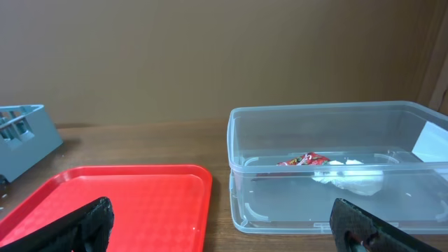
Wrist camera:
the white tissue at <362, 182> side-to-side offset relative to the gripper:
Right: 20.0 cm
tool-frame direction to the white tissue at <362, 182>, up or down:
Down
